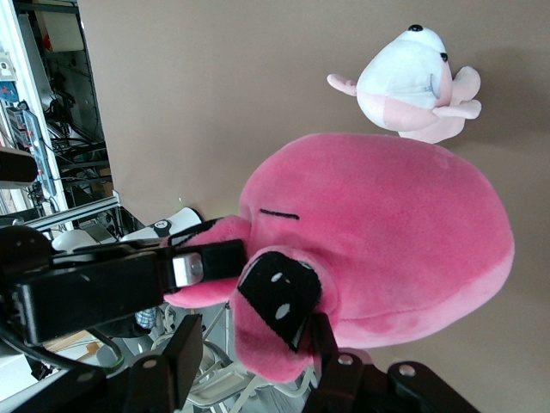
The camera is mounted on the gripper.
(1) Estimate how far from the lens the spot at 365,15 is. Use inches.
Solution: 20.2 in or so.
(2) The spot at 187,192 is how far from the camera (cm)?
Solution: 107.7 cm, roughly.
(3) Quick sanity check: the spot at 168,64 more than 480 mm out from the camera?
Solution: Yes
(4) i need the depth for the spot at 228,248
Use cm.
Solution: The camera is 18.6 cm from the spot at 228,248.
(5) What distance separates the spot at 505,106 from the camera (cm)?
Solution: It's about 42.9 cm away.
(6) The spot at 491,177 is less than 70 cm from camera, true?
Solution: Yes
